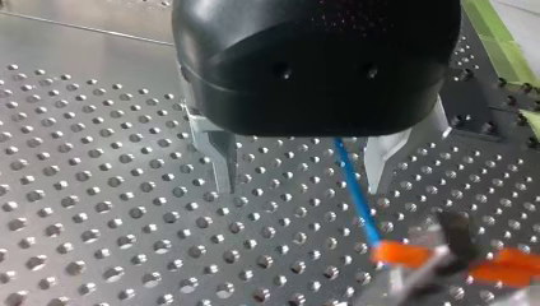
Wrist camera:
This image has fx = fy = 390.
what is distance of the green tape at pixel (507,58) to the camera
Approximately 45.2 cm.
